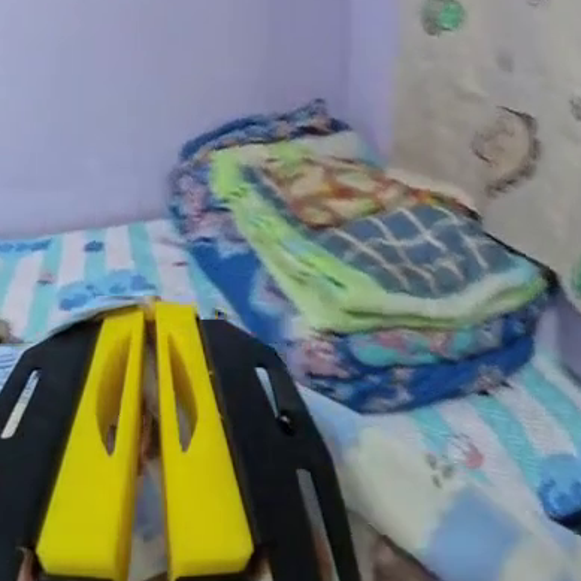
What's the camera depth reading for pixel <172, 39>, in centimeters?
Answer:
I'd say 105.6 centimetres.
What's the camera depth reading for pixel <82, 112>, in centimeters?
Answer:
I'd say 106.2 centimetres.
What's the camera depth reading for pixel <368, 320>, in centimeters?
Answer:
I'd say 67.1 centimetres.
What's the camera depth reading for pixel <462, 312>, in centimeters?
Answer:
I'd say 71.7 centimetres.
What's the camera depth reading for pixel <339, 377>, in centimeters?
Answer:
I'd say 64.6 centimetres.
